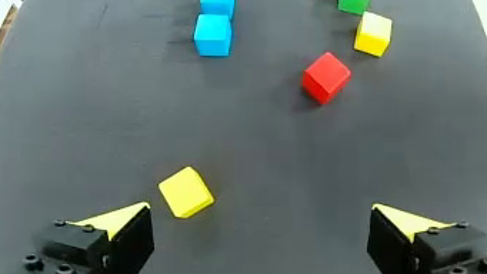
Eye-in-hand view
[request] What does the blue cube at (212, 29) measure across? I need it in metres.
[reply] 0.035
